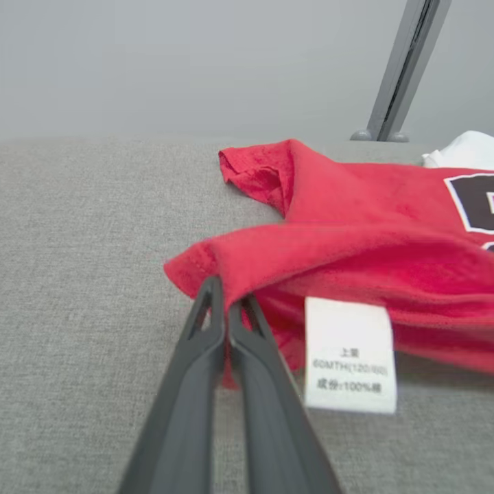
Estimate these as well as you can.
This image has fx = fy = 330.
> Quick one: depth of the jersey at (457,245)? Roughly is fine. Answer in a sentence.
Seen from the camera, the jersey at (457,245) lies at a depth of 11cm.
